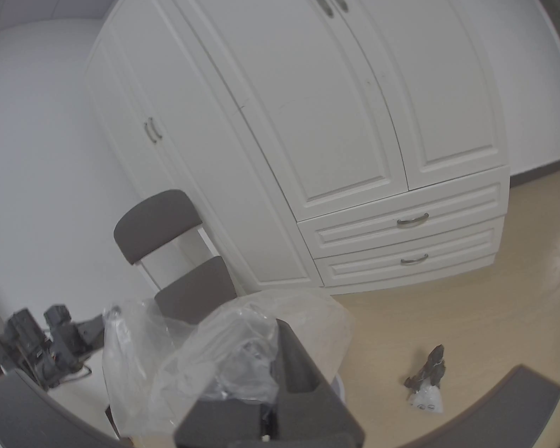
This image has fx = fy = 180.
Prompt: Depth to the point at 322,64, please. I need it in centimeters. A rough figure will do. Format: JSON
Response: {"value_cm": 40}

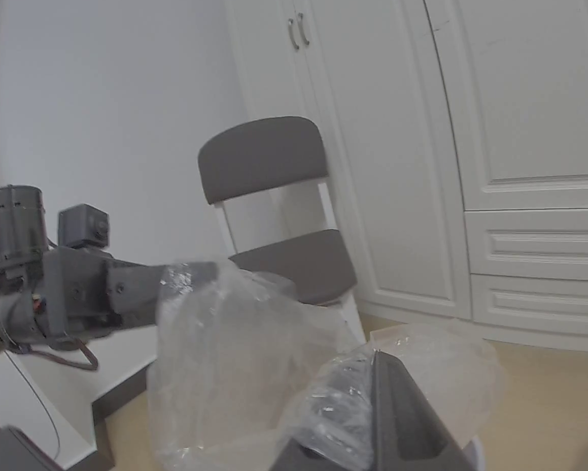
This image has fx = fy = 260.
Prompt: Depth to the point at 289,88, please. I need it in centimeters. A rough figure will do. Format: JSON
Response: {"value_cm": 82}

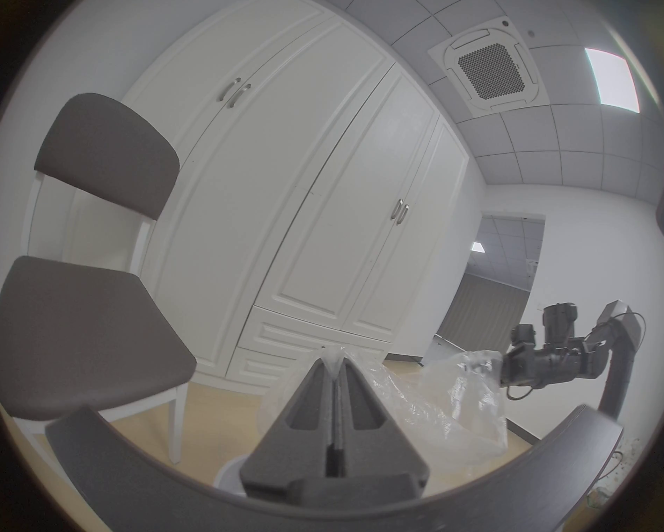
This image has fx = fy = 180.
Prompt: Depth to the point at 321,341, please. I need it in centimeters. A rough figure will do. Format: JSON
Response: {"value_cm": 75}

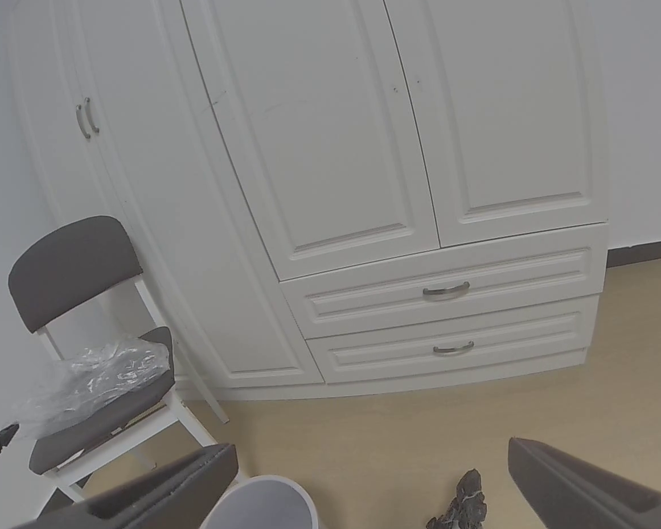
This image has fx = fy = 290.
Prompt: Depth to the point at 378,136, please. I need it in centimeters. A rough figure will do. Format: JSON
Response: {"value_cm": 56}

